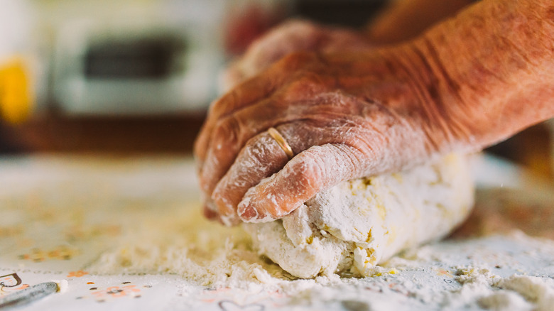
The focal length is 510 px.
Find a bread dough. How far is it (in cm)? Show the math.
Location: (368, 219)
Edges: (260, 253), (471, 184)
Size in pixels = √((471 - 260)² + (253 - 184)²) = 222 px
Actual size ≈ 12.7 cm
Depth = focal length × actual size / size in pixels = 510 × 12.7 / 222 = 29.2 cm
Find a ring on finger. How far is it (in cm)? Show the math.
Location: (281, 142)
Edges: (269, 128), (292, 156)
Size in pixels = √((292 - 269)² + (156 - 128)²) = 36 px
Actual size ≈ 2.1 cm
Depth = focal length × actual size / size in pixels = 510 × 2.1 / 36 = 29.8 cm
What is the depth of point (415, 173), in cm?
34.1
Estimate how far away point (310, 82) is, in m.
0.32
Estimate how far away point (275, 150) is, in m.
0.29
